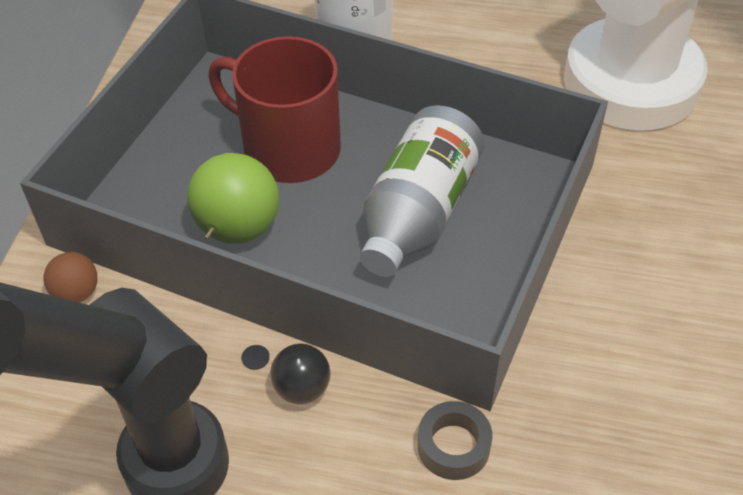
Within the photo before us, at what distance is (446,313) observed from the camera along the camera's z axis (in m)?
0.76

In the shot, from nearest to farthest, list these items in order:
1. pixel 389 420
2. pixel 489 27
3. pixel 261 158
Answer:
pixel 389 420, pixel 261 158, pixel 489 27

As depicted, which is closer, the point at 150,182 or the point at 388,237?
the point at 388,237

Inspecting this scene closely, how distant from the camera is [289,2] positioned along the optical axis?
1.00 metres

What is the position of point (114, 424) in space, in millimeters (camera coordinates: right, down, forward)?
(-182, 125, 710)

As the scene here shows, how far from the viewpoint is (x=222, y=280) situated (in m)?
0.73

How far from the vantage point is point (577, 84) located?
886 mm

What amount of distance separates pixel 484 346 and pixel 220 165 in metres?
0.25

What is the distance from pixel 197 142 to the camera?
0.88 meters

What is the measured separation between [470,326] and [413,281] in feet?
0.19

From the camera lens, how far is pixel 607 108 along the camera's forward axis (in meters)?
0.87

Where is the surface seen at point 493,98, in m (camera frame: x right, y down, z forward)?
(0.102, -0.125, 0.845)

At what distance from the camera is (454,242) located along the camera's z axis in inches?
31.72

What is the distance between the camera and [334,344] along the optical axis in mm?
735

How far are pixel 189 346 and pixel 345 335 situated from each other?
18.2cm

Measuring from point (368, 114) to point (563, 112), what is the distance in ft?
0.58

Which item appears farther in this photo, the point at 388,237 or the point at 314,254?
the point at 314,254
